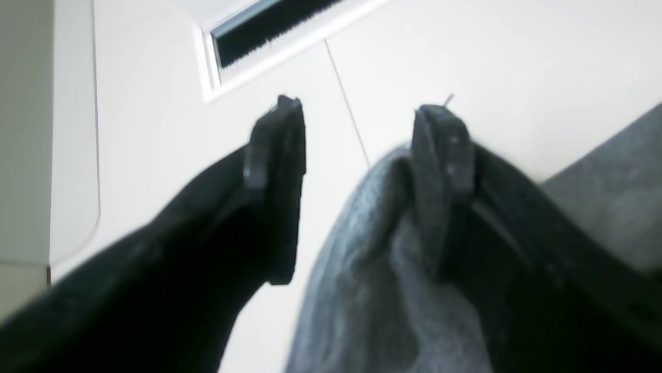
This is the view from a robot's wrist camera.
Of the two, the spot at (388, 50) and the spot at (560, 156), the farther is the spot at (388, 50).
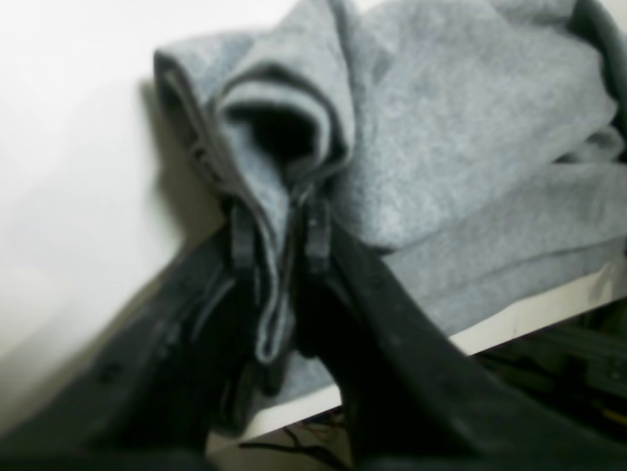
Of the two, the spot at (47, 55) and the spot at (408, 322), the farther is the spot at (47, 55).
